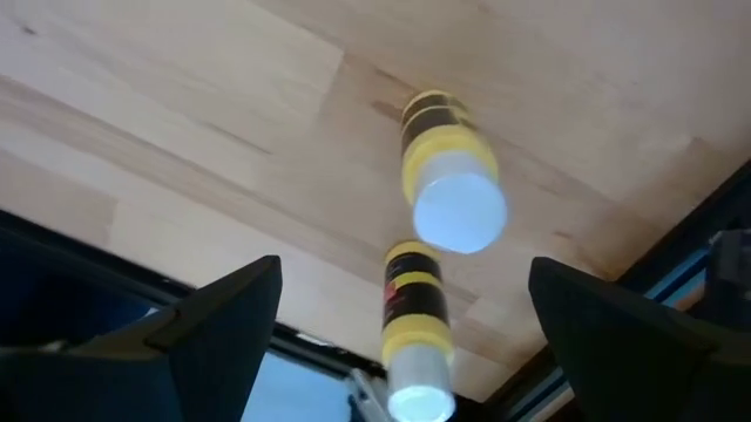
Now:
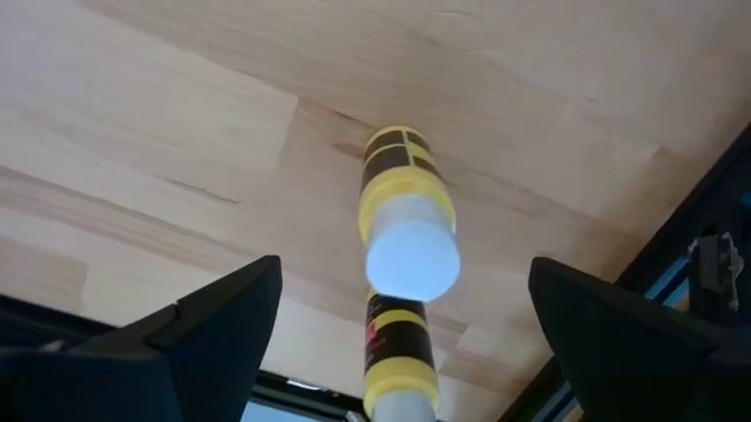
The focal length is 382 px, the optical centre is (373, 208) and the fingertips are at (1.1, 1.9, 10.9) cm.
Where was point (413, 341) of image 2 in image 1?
[432, 301]
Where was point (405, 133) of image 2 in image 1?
[447, 97]
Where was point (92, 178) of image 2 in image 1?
[126, 113]
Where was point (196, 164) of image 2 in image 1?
[233, 110]
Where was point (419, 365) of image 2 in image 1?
[437, 323]
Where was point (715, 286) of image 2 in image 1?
[732, 278]
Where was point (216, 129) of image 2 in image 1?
[258, 76]
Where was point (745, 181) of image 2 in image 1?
out of view
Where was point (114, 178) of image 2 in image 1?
[148, 115]
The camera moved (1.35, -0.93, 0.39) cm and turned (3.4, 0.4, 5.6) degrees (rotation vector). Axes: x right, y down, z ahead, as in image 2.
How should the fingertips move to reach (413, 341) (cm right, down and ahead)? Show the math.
Match in image 1: (432, 301)
Lens distortion: small
Without the rotation = (432, 301) rotated by (-3.4, -0.4, -5.6) degrees = (440, 319)
Disparity in x = 440 - 413 = 27 px
Pixels from centre = 440 - 373 = 67 px
Depth = (focal length * move right - pixels from centre * move ahead) / disparity = (382 * 1.35 - 67 * 0.39) / 27 = (515.7 - 26.13) / 27 = 489.57 / 27 = 18.1 cm
Right of the camera = (x - centre x) * depth / focal length = (413 - 373) * 18.1 / 382 = 1.9 cm
Down from the camera = (y - centre y) * depth / focal length = (341 - 208) * 18.1 / 382 = 6.3 cm
Offset = (right, down, depth) - fingertips = (1.9, 6.3, 18.1) - (1.1, 1.9, 10.9) = (0.8, 4.4, 7.2) cm
Between the fingers? no
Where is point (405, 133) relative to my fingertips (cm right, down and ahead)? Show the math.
Match in image 1: (447, 97)
Lens distortion: small
Without the rotation = (447, 97) rotated by (-3.4, -0.4, -5.6) degrees = (433, 115)
Disparity in x = 433 - 405 = 28 px
Pixels from centre = 433 - 373 = 60 px
Depth = (focal length * move right - pixels from centre * move ahead) / disparity = (382 * 1.35 - 60 * 0.39) / 28 = (515.7 - 23.4) / 28 = 492.3 / 28 = 17.6 cm
Right of the camera = (x - centre x) * depth / focal length = (405 - 373) * 17.6 / 382 = 1.5 cm
Down from the camera = (y - centre y) * depth / focal length = (133 - 208) * 17.6 / 382 = -3.5 cm
Offset = (right, down, depth) - fingertips = (1.5, -3.5, 17.6) - (1.1, 1.9, 10.9) = (0.4, -5.4, 6.7) cm
Between the fingers? no
